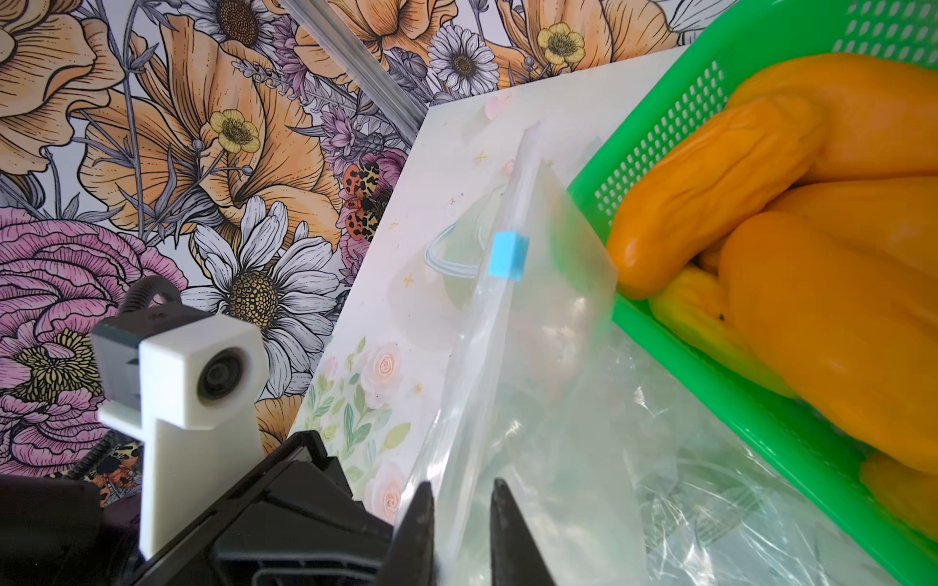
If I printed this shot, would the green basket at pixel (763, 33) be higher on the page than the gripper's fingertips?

Yes.

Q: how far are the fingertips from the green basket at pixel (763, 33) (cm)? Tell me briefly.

38.2 cm from the fingertips.

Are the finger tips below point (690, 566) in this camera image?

No.

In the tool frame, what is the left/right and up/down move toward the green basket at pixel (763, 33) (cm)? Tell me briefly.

The gripper should go 23.6 cm right and 15.2 cm up.

